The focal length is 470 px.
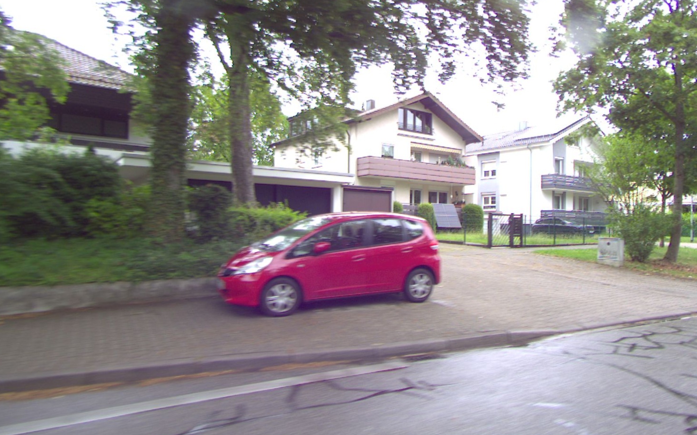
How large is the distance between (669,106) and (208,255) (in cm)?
1555

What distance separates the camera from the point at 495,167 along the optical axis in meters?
40.1

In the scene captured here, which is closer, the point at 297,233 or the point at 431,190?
the point at 297,233

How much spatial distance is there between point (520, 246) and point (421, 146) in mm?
17858

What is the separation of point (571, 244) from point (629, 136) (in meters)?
4.89

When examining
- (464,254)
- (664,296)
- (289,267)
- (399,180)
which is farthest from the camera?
(399,180)

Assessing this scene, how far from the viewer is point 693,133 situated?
14897mm

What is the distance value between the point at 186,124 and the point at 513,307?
6.92 m

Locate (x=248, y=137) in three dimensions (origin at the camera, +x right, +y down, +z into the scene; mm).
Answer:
(-3233, -2494, 15242)

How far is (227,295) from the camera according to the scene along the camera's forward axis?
709cm

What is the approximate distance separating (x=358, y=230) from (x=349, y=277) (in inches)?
35.3

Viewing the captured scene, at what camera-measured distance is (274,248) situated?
284 inches

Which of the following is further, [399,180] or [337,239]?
[399,180]

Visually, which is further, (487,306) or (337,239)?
(337,239)

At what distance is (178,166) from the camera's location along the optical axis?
362 inches

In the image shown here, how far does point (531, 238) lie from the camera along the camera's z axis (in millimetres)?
21455

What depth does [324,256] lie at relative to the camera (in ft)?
24.1

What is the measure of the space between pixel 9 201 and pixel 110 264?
78.0 inches

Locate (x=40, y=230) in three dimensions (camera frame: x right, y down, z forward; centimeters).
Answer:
(-614, 24, 961)

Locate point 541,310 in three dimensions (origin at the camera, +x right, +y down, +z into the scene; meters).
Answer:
(3.26, 1.52, 7.74)

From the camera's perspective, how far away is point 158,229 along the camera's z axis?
9132mm

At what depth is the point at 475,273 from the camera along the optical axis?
11084 mm

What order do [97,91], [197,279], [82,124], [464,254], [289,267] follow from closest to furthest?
1. [289,267]
2. [197,279]
3. [464,254]
4. [97,91]
5. [82,124]
